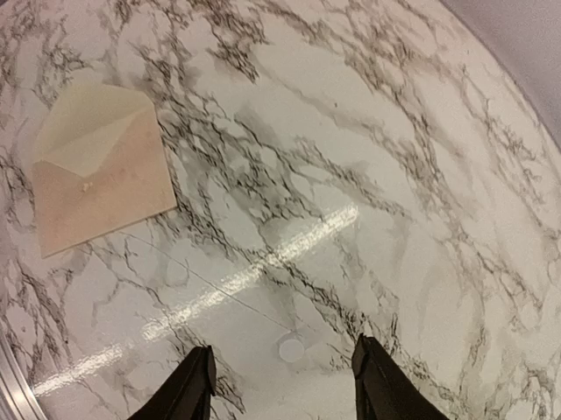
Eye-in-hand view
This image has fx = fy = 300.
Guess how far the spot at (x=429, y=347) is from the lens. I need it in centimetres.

23.0 centimetres

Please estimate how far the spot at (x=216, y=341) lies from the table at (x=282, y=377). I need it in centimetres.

6.3 centimetres

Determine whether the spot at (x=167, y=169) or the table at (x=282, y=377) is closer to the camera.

The table at (x=282, y=377)

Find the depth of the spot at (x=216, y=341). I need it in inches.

9.1 inches

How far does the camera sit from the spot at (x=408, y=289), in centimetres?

24.2 centimetres

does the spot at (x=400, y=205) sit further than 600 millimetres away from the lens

No

